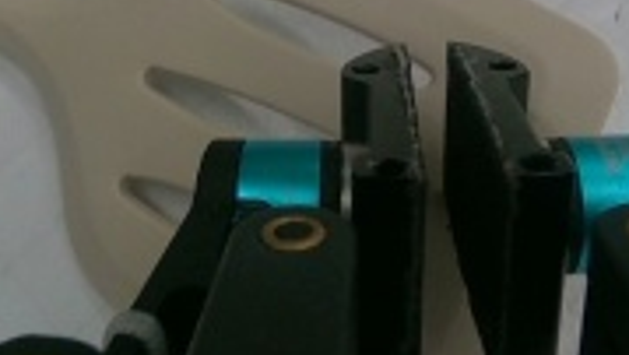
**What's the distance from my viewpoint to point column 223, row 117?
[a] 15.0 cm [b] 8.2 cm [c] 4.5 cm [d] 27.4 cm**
[a]

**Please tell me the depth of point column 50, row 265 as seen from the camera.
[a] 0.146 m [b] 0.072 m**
[a]

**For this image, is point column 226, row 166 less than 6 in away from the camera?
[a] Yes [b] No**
[a]

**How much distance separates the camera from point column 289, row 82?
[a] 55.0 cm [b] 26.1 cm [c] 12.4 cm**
[c]

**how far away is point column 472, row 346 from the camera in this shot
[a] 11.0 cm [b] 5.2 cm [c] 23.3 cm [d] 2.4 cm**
[a]

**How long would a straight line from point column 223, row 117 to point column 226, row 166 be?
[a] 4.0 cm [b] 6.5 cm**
[b]

